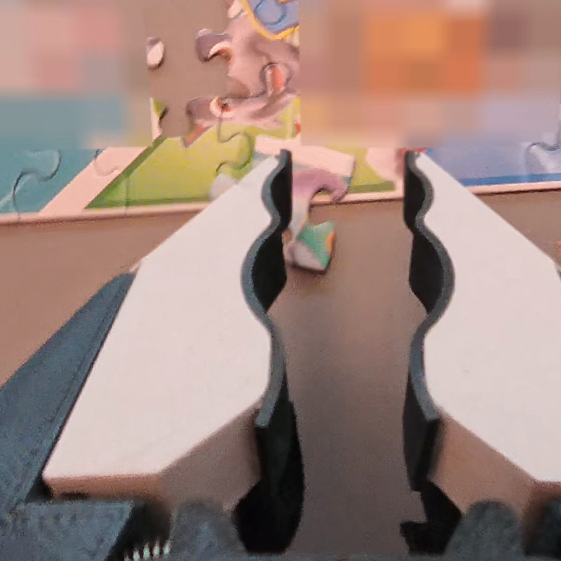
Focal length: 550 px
Q1. How far back from the lens is point 188,108?
A. 12.1 cm
B. 18.5 cm
A1. B

Q2. I wonder if point 31,362 is further away from the camera than point 393,513.
A. Yes
B. No
A2. B

Q3. What's the depth to point 20,479?
A. 10.1 cm
B. 7.0 cm
A3. B

Q4. What is the distance between the camera and point 129,256?
A. 18.0 cm
B. 8.4 cm
A4. A

Q5. If you stretched a string from point 31,362 straight to point 129,256, how long would it be?
A. 20.0 cm
B. 9.8 cm
C. 4.8 cm
D. 2.4 cm
A5. B

Q6. What's the distance from my viewpoint to point 343,365?
A. 16.6 cm
B. 34.0 cm
A6. A

